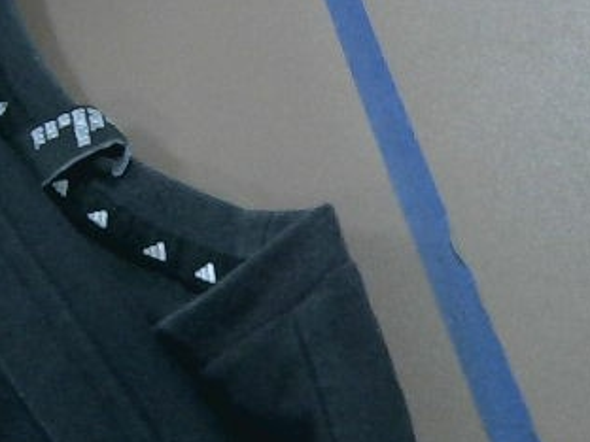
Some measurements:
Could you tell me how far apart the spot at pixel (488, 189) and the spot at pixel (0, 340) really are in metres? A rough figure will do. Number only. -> 0.12
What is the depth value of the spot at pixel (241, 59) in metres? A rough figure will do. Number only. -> 0.26
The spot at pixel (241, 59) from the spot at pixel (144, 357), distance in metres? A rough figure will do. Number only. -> 0.10
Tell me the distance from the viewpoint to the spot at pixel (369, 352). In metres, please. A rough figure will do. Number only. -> 0.19
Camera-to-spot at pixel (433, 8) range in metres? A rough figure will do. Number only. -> 0.24
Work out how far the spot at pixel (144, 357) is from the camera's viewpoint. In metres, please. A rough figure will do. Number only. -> 0.21
